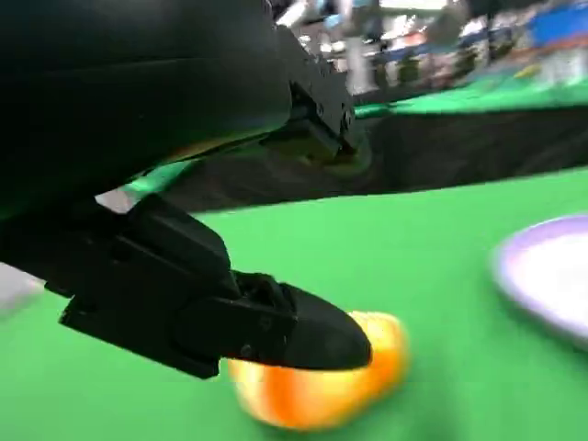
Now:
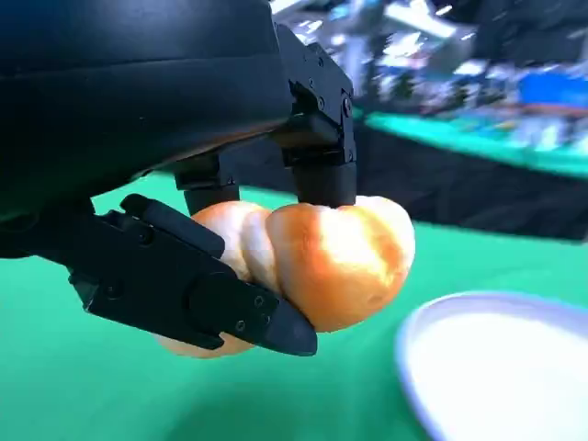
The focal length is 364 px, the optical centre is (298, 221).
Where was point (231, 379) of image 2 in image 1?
hidden
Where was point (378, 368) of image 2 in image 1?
[489, 299]
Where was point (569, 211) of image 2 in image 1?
out of view
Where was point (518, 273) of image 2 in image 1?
[585, 199]
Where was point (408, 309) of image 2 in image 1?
[495, 252]
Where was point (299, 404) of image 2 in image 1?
[438, 337]
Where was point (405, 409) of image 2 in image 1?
[525, 320]
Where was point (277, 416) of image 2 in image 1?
[425, 348]
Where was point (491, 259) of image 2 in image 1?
[555, 195]
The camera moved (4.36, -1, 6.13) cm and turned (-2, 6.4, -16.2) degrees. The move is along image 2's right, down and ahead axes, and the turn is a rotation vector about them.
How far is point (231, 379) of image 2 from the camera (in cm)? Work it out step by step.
Same point in image 1: hidden, so can't triangulate
Depth by eye ≈ 21.0 cm
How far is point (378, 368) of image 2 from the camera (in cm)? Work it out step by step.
Same point in image 1: (489, 299)
Lens distortion: small
With the camera's turn undone = (489, 299) rotated by (2, -6.4, 16.2) degrees = (413, 324)
Parallax in y = 324 − 368 = -44 px
Pixels from centre = 324 − 221 = 103 px
Depth = (focal length × move down − pixels from centre × move ahead) ÷ parallax = (364 × (-1) − 103 × 6.13) ÷ (-44) = (-364 − 631.39) ÷ (-44) = -995.39 ÷ (-44) = 22.6 cm
